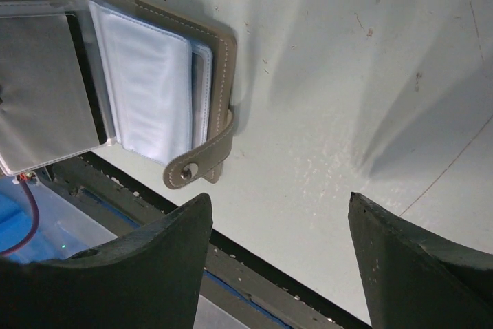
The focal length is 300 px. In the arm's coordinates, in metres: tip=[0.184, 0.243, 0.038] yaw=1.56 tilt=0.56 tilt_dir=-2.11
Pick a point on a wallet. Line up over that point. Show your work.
Wallet: pixel (111, 69)
Where the gripper would land: (302, 170)
Offset right in the image ≈ -0.112 m
Offset up in the image ≈ 0.049 m
Image right, in the arm's axes = (cos(yaw), sin(yaw)) = (cos(1.56), sin(1.56)) = (0.011, 1.000)
Image up, in the arm's axes = (-sin(yaw), cos(yaw)) = (-1.000, 0.011)
Move = offset right × image right + offset up × image up = -0.112 × (0.011, 1.000) + 0.049 × (-1.000, 0.011) = (-0.050, -0.111) m
Target = tip + move = (0.184, 0.243) + (-0.050, -0.111) = (0.134, 0.132) m
Length of the move = √((-0.050)² + (-0.111)²) = 0.122 m
Lined up before moving (within 0.02 m)? 0.122 ≥ 0.02, so no
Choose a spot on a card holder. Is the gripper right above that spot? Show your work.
Card holder: pixel (161, 87)
Where the gripper would land: (302, 170)
Offset right in the image ≈ -0.078 m
Offset up in the image ≈ 0.042 m
Image right, in the arm's axes = (cos(yaw), sin(yaw)) = (cos(1.56), sin(1.56)) = (0.011, 1.000)
Image up, in the arm's axes = (-sin(yaw), cos(yaw)) = (-1.000, 0.011)
Move = offset right × image right + offset up × image up = -0.078 × (0.011, 1.000) + 0.042 × (-1.000, 0.011) = (-0.043, -0.078) m
Target = tip + move = (0.184, 0.243) + (-0.043, -0.078) = (0.141, 0.165) m
Length of the move = √((-0.043)² + (-0.078)²) = 0.089 m
Lined up (within 0.02 m)? 0.089 ≥ 0.02, so no
